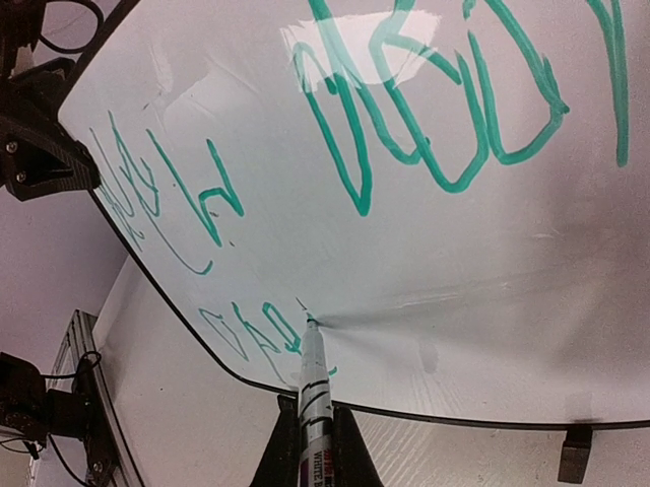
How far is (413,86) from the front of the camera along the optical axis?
67mm

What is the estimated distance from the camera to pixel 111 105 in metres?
0.11

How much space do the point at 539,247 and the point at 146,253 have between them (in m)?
0.18

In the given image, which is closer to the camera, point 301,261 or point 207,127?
point 207,127

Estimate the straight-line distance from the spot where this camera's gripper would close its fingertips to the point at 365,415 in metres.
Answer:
0.12

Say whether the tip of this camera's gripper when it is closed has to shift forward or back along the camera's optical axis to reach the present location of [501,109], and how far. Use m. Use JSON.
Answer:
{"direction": "back", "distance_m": 0.033}

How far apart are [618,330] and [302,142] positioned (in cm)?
11.0

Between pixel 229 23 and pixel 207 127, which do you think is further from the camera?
pixel 207 127

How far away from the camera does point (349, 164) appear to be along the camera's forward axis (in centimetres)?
8.7

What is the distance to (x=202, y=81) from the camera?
0.09 metres

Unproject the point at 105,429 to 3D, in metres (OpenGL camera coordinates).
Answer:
(-0.264, -0.229, -0.338)

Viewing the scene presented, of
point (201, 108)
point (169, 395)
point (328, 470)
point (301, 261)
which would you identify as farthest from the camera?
point (169, 395)

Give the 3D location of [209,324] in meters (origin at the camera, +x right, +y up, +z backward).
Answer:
(-0.062, -0.045, -0.191)

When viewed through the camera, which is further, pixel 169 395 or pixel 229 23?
pixel 169 395

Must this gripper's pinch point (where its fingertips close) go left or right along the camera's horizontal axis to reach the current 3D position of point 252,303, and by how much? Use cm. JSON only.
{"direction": "left", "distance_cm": 3.1}

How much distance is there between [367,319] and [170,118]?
0.10 meters

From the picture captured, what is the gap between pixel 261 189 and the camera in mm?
106

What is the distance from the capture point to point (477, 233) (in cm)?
8.3

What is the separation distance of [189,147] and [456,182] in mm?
83

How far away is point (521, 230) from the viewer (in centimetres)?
7.6

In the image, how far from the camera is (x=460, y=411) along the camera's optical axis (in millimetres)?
138

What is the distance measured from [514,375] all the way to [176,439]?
30.5 cm

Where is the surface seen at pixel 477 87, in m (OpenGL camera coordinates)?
(0.032, 0.032, -0.061)

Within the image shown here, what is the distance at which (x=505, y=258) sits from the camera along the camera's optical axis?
3.27 inches

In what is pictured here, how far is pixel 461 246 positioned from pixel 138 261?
17.2 centimetres

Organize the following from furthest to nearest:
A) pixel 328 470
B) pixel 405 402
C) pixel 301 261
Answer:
pixel 405 402, pixel 301 261, pixel 328 470

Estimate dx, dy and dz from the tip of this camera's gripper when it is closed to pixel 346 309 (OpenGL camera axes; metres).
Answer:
(0.008, 0.028, -0.032)
